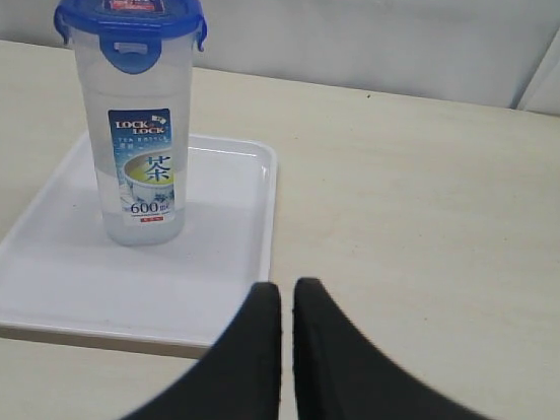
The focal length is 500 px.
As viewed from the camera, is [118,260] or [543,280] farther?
[543,280]

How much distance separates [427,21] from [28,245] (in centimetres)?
52.7

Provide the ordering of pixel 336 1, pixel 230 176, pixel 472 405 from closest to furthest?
pixel 472 405 < pixel 230 176 < pixel 336 1

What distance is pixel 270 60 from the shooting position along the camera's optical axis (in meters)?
0.691

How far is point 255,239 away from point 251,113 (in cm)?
23.7

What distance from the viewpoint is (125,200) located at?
35.2 centimetres

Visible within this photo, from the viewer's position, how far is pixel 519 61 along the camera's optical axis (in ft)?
2.146

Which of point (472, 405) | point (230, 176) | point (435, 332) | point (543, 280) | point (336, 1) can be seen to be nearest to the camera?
point (472, 405)

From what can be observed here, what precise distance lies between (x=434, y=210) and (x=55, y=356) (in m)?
0.349

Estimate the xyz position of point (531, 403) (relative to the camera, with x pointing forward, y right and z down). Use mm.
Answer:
(327, 159, 122)

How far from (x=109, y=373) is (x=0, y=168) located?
247 millimetres

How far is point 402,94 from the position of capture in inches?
27.68

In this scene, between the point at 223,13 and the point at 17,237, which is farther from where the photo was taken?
the point at 223,13

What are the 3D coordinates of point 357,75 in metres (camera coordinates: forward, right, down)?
(0.692, 0.107, -0.186)

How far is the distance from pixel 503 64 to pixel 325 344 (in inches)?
26.53

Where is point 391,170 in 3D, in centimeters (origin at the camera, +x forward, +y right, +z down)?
(53.5, 11.8, -4.2)

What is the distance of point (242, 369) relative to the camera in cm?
7.6

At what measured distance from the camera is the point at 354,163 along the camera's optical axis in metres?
0.536

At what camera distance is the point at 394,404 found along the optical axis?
0.214 feet

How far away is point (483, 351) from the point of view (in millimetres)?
354

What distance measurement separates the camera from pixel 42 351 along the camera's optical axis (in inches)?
12.10

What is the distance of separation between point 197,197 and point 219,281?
107 millimetres

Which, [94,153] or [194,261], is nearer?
[94,153]
